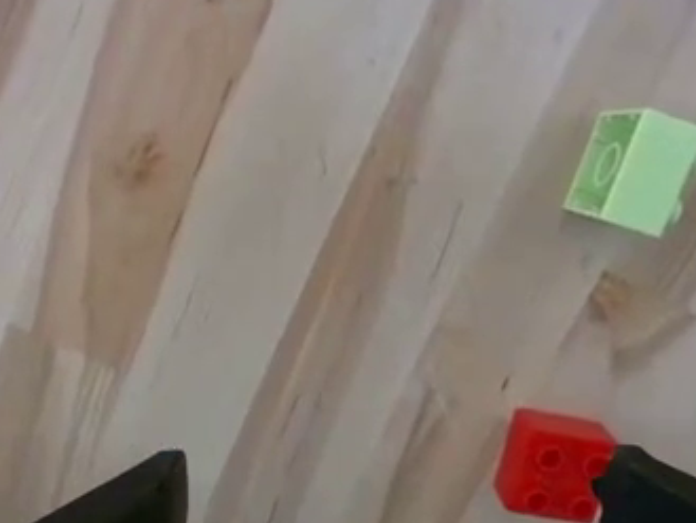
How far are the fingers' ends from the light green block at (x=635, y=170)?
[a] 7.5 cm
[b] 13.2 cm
b
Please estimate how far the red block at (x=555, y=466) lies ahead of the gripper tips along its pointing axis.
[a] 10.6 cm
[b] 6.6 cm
a
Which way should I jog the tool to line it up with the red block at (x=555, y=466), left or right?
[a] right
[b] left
a
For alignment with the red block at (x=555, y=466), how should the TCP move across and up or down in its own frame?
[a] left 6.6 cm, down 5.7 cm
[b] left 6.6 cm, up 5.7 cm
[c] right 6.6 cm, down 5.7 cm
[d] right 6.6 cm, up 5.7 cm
c
